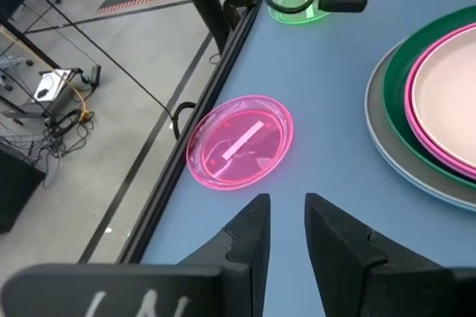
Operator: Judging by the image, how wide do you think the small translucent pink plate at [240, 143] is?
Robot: 6.2 inches
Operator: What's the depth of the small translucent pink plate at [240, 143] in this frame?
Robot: 15.8 inches
